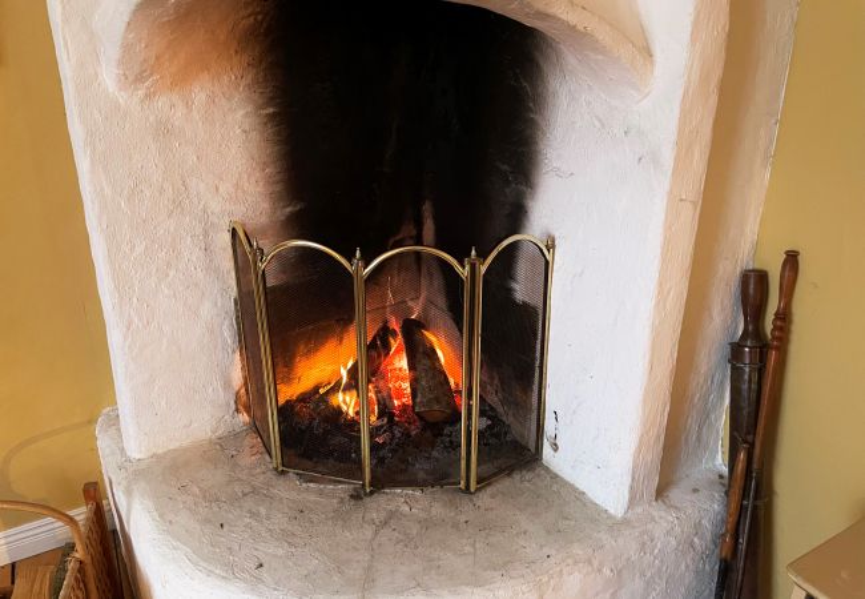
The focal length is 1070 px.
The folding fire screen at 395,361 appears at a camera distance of 9.2 ft.
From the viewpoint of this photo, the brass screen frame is 8.2 ft away.
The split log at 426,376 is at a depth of 9.0 ft.
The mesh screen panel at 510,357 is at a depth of 8.8 ft.
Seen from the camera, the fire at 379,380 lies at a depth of 9.3 ft.
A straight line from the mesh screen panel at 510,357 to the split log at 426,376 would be 0.7 ft long.
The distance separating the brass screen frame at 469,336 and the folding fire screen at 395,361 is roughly 1.2 ft.
